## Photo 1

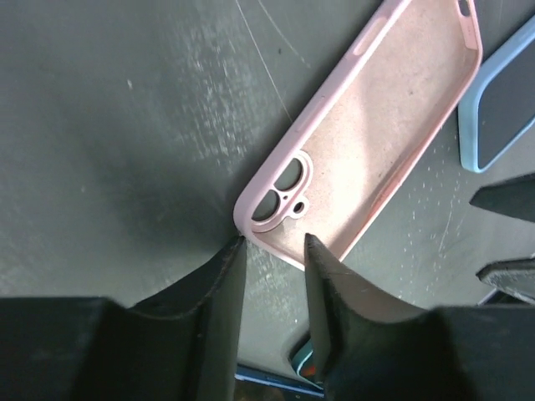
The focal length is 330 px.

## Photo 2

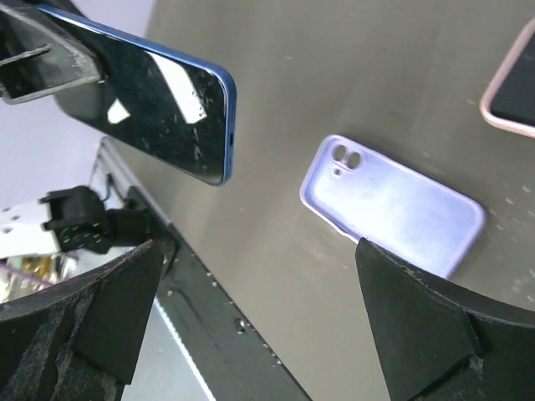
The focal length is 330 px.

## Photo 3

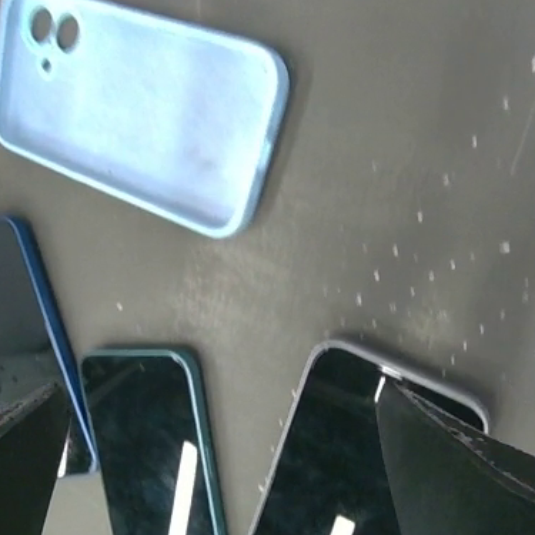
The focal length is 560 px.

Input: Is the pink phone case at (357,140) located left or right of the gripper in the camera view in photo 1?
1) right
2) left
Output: 1
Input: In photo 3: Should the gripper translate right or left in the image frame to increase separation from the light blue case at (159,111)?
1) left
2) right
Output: 2
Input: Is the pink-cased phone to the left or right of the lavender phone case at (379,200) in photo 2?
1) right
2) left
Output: 1
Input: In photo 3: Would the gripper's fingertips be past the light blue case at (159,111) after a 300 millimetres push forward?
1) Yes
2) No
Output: 1
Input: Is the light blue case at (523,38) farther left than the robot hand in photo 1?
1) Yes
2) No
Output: 2
